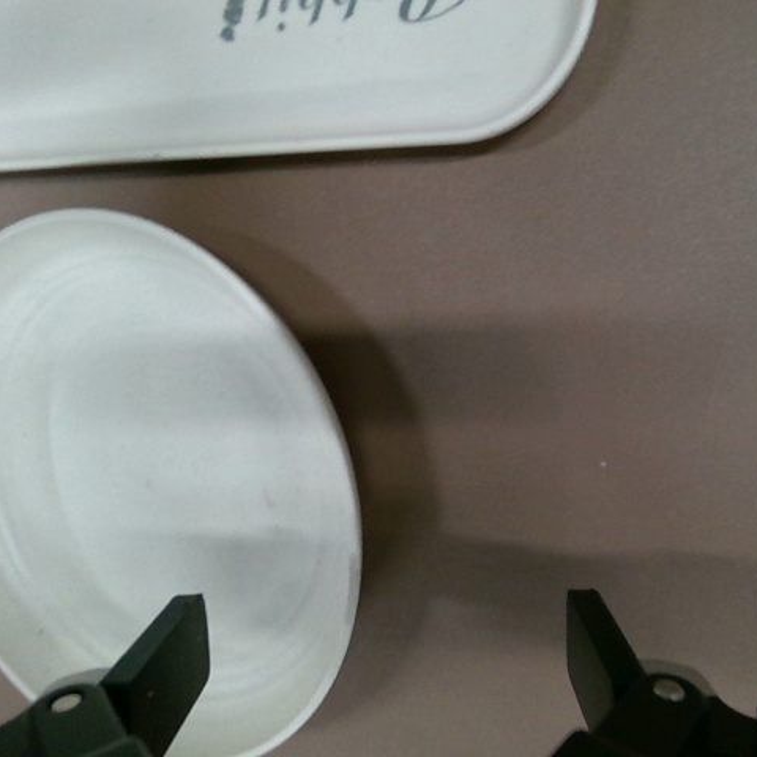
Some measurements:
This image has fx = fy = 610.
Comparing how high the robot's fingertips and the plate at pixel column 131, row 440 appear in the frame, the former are lower.
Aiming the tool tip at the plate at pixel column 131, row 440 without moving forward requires 3.7 in left and 1.3 in up.
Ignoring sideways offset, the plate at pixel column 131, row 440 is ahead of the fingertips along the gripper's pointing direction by 2.3 in.
